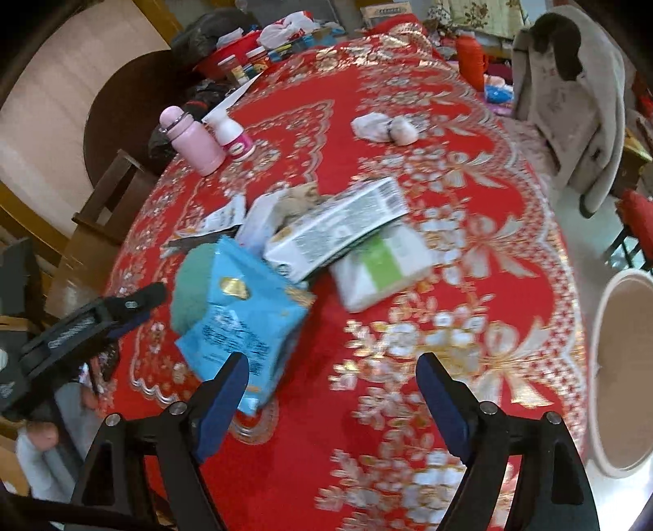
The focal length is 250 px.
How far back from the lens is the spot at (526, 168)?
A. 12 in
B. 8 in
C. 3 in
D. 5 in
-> B
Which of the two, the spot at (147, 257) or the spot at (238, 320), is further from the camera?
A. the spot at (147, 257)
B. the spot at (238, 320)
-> A
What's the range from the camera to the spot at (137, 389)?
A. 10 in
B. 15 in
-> A
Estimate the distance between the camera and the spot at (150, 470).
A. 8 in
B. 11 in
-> A
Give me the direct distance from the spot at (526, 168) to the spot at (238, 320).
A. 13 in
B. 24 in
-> A
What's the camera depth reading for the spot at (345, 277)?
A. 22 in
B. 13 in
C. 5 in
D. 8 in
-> D
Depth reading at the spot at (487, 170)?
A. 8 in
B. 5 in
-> A
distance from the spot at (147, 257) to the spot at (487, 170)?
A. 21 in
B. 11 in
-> A
